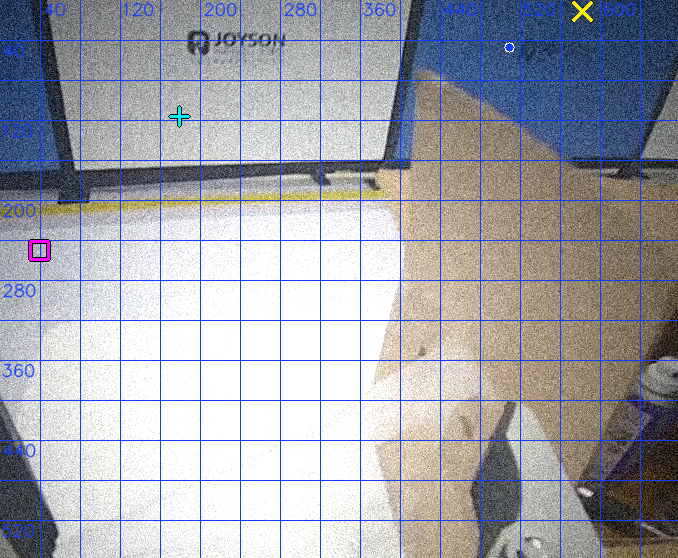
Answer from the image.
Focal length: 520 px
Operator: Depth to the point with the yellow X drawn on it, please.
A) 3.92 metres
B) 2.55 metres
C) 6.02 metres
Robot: B
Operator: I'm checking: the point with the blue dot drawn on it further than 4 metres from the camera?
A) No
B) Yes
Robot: A
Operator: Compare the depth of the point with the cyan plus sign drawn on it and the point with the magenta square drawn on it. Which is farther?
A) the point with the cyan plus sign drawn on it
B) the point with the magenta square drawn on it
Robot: A
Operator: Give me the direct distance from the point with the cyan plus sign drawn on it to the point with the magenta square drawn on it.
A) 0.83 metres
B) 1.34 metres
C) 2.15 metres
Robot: A
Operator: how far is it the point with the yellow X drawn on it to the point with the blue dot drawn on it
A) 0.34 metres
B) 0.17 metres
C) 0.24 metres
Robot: A
